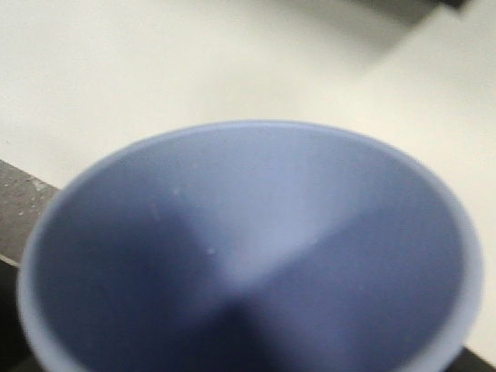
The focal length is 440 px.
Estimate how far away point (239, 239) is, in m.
0.13
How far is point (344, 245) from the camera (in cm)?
12.5
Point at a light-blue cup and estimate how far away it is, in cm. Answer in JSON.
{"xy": [255, 290], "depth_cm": 14.0}
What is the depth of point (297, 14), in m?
0.30
